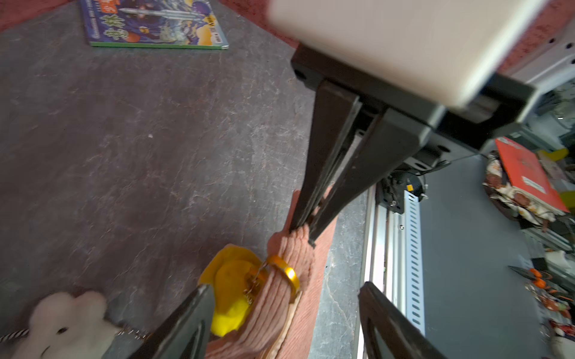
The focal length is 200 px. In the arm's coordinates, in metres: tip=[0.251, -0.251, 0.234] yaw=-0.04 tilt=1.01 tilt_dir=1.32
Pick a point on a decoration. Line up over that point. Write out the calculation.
Decoration: pixel (62, 326)
Going straight down, the gripper lands at: (282, 292)
Gap right in the picture ≈ -0.173 m
Gap up in the picture ≈ -0.027 m
Picture right, in the arm's axes = (cos(yaw), sin(yaw)) = (cos(-0.04), sin(-0.04)) = (0.999, -0.040)
Picture up, in the arm's axes = (-sin(yaw), cos(yaw)) = (0.040, 0.999)
Move = gap right × picture right + gap up × picture up = -0.173 × (0.999, -0.040) + (-0.027) × (0.040, 0.999) = (-0.174, -0.020) m
New position = tip + move = (0.251, -0.251) + (-0.174, -0.020) = (0.077, -0.271) m
Distance to move = √((-0.174)² + (-0.020)²) = 0.175 m
Lined up already (within 0.02 m)? 0.175 ≥ 0.02, so no
